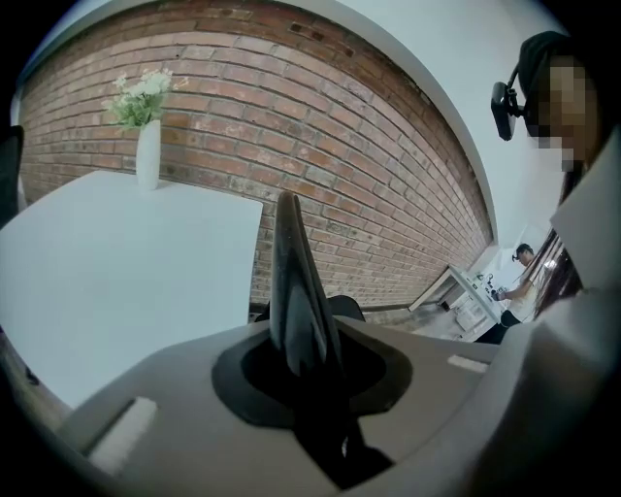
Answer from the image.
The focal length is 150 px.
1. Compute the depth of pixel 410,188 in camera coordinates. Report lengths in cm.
61.2
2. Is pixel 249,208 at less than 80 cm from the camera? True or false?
true
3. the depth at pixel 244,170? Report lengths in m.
0.434
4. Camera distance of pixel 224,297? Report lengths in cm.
18.8
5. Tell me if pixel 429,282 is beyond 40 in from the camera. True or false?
true
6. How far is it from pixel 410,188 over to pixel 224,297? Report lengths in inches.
32.6
